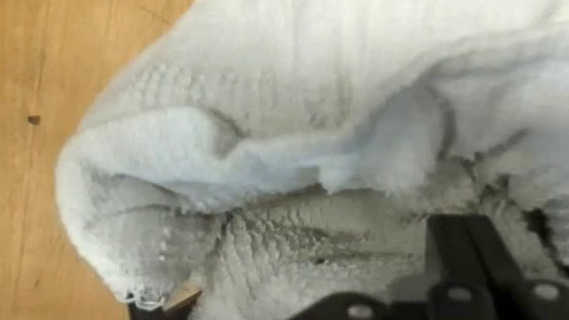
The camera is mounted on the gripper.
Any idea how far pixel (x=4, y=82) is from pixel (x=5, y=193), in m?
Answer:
They're about 0.053 m apart.
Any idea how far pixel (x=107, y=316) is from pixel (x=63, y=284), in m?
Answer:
They're about 0.026 m apart.
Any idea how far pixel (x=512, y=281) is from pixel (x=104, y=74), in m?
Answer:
They're about 0.259 m apart.
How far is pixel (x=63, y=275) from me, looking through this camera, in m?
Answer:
About 0.347 m from the camera.
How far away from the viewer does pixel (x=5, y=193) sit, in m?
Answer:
Its depth is about 0.353 m.
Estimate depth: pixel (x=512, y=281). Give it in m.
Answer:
I'd say 0.132 m.
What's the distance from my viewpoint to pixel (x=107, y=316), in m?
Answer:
Pixel (x=107, y=316) sits about 0.343 m away.
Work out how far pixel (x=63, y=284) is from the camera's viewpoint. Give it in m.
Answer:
The depth is 0.347 m.
